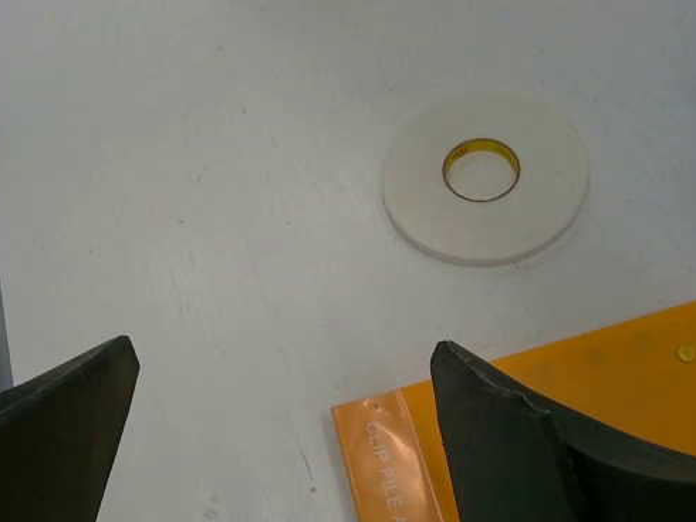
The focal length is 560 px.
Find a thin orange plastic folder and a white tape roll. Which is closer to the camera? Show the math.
Thin orange plastic folder: pixel (669, 377), depth ≈ 24.4 cm
White tape roll: pixel (499, 231), depth ≈ 29.6 cm
Compare the depths: 24.4 < 29.6
Answer: thin orange plastic folder
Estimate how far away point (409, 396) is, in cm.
26.6
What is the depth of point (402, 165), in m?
0.33
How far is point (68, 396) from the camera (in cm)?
10.9
